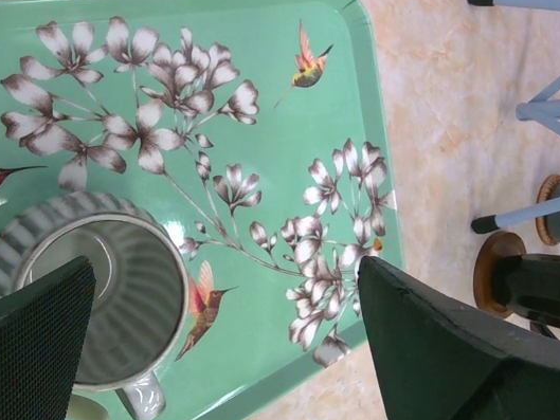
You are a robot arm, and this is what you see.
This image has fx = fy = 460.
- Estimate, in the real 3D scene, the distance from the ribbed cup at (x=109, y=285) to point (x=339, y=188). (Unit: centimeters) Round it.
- They're about 22 centimeters apart.
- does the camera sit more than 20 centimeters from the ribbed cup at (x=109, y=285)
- Yep
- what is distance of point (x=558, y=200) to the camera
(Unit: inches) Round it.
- Estimated at 20 inches.
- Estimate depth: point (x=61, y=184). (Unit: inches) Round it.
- Somewhere near 10 inches.
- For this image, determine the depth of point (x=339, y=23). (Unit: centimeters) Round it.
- Roughly 40 centimeters from the viewpoint.
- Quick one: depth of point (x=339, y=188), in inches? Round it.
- 16 inches or so.
